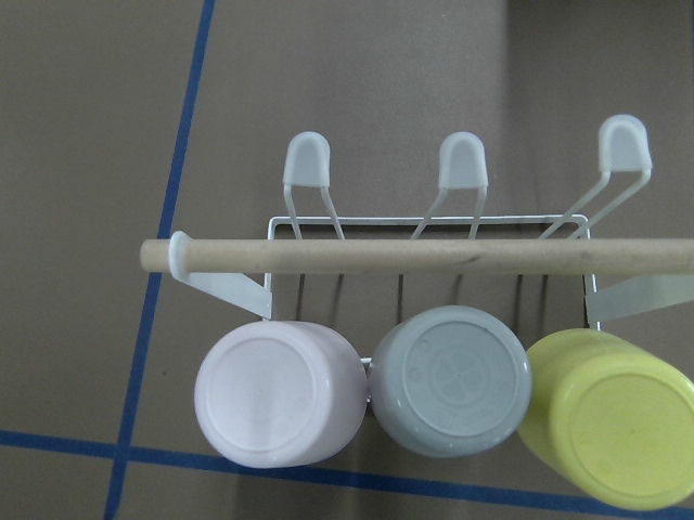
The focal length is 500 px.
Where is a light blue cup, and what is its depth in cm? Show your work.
Position in the image: (449, 373)
Edge pixels: (439, 308), (460, 455)
Apparent span = √((460 - 439)² + (455 - 308)²) = 148 px
Real span ≈ 5.6 cm
Depth = focal length · real span / apparent span = 500 · 5.6 / 148 = 18.9 cm
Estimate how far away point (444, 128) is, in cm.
38.9
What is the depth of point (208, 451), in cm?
34.9
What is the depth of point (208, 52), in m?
0.422
